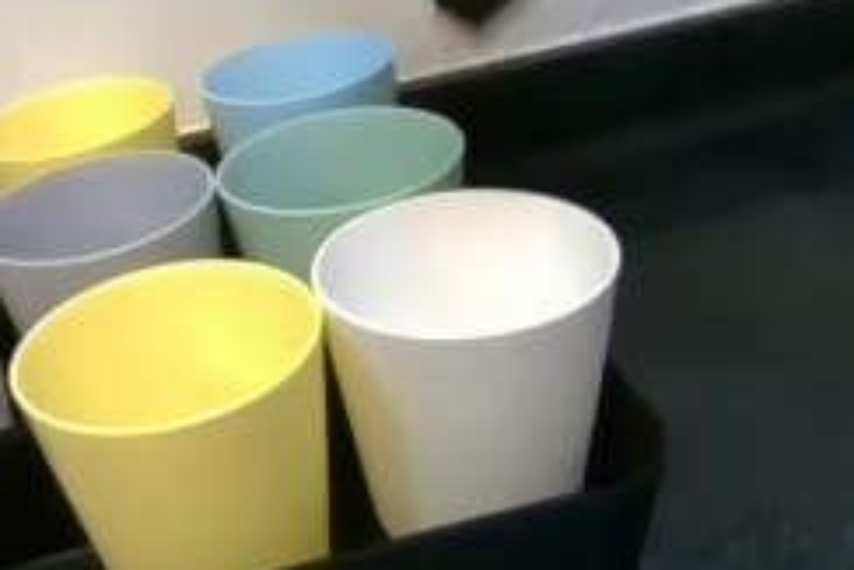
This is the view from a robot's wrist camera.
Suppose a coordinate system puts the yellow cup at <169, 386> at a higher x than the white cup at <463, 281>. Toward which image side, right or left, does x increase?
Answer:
Left.
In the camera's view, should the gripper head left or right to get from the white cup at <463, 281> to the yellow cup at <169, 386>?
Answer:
Left.
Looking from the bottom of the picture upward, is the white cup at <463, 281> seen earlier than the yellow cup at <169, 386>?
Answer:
No.
